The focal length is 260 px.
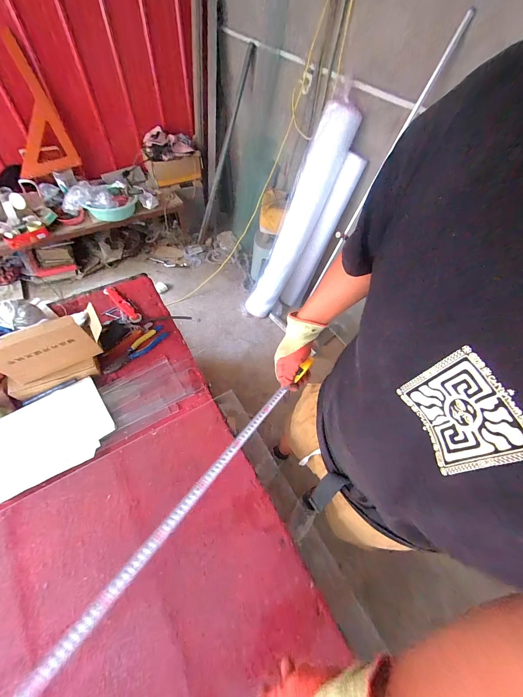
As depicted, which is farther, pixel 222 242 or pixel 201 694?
pixel 222 242

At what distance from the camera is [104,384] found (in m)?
0.684

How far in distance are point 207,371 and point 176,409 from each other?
3.143 feet

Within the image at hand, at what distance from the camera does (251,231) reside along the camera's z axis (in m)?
2.129

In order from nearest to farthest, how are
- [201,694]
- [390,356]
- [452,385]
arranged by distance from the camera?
[452,385] < [390,356] < [201,694]

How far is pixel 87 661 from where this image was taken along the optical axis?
0.436 m

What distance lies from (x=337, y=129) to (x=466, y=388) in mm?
1609

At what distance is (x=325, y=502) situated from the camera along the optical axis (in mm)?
473

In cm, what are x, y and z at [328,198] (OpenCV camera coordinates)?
(38.7, -86.7, 151.8)

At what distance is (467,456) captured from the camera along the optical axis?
0.216 metres

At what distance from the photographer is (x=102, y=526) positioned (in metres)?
0.527

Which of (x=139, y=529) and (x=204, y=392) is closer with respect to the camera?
(x=139, y=529)

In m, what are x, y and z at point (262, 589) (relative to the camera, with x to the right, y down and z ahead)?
(0.002, 0.449, 0.488)

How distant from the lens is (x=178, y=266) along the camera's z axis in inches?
85.43

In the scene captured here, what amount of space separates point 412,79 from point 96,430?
200.5cm

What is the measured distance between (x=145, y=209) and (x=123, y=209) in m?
0.181

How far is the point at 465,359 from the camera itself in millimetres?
214

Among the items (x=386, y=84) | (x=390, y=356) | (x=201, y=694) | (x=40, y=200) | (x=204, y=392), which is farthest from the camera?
(x=40, y=200)

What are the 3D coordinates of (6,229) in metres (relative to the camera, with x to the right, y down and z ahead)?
(-1.606, -0.750, 1.648)

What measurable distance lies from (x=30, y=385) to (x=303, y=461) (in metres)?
0.717

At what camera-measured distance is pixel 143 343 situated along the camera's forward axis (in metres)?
0.750

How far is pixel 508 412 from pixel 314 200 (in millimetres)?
1695

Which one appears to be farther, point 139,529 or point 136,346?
point 136,346
